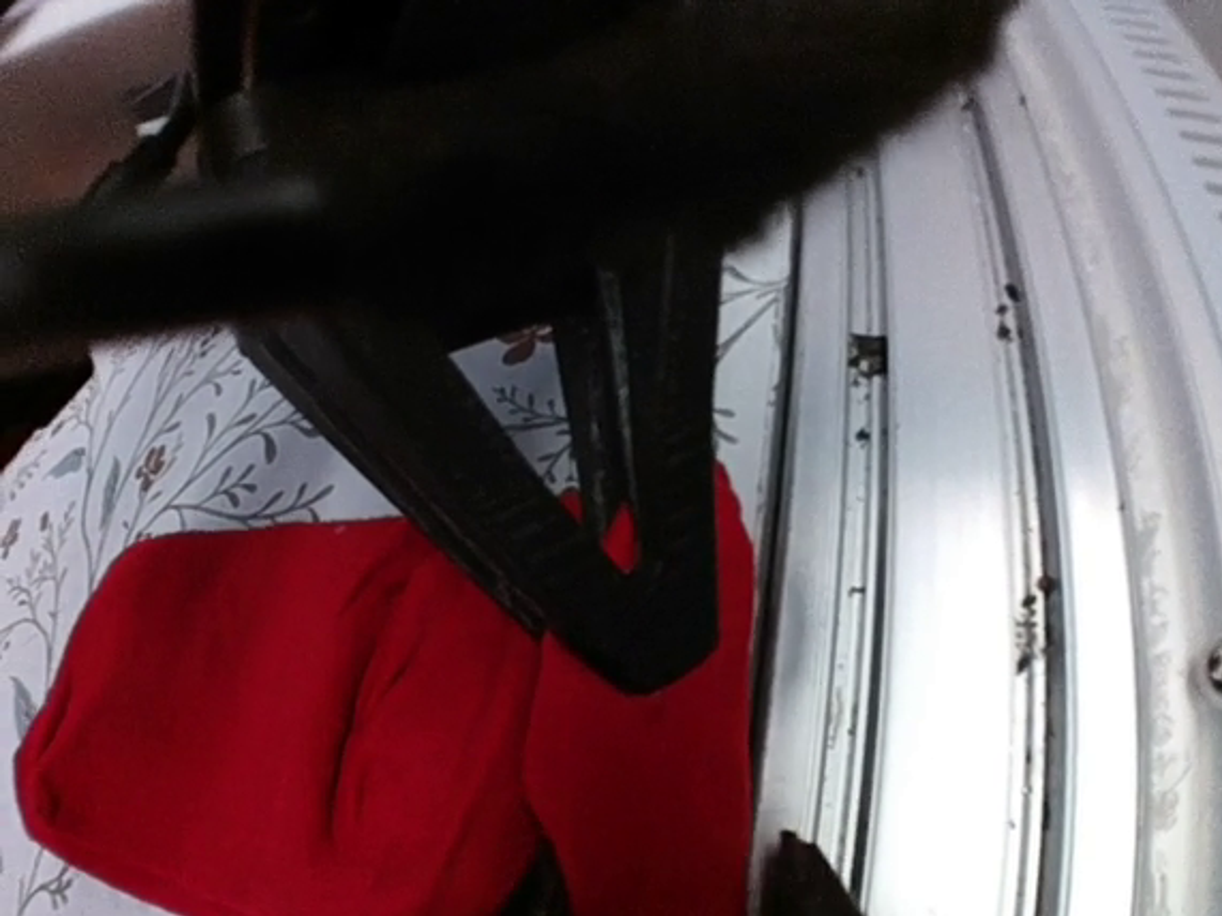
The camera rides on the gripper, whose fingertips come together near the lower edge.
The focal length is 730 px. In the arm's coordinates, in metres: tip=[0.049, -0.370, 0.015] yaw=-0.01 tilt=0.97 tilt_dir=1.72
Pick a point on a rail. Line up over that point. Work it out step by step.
Rail: at (942, 538)
Where the gripper would land: (680, 872)
Offset right in the picture ~ 0.043 m
Offset up in the picture ~ 0.051 m
Picture right, in the arm's axes = (cos(yaw), sin(yaw)) = (cos(-0.01), sin(-0.01)) = (1.000, -0.010)
Picture up, in the arm's axes = (-sin(yaw), cos(yaw)) = (0.010, 1.000)
Move = offset right * picture right + offset up * picture up = 0.043 * (1.000, -0.010) + 0.051 * (0.010, 1.000) = (0.044, 0.051) m
New position = tip + move = (0.049, -0.370) + (0.044, 0.051) = (0.093, -0.319) m
Distance to move = sqrt(0.044**2 + 0.051**2) = 0.067 m
Already lined up (within 0.02 m)? 0.067 >= 0.02, so no
